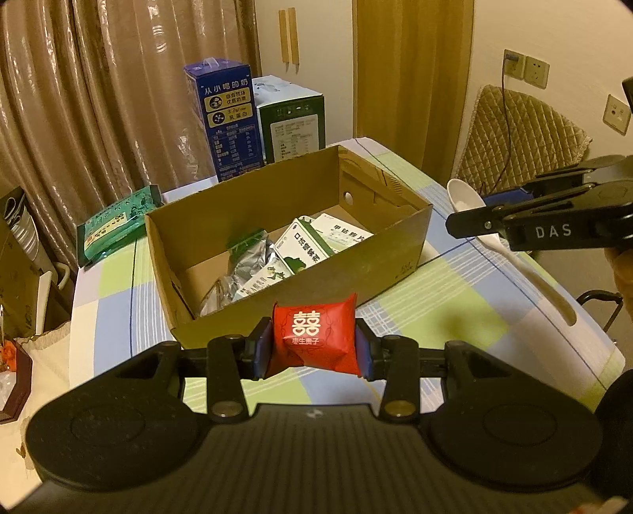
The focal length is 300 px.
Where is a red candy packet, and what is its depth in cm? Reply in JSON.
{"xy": [315, 336], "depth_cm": 10.6}
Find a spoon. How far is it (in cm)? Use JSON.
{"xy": [465, 199], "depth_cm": 17.4}
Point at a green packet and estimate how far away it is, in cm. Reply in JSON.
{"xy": [119, 223], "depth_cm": 48.1}
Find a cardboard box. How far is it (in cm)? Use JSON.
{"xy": [220, 86], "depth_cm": 39.2}
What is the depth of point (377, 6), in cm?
53.4
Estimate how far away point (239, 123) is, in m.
0.450
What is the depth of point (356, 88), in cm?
67.9
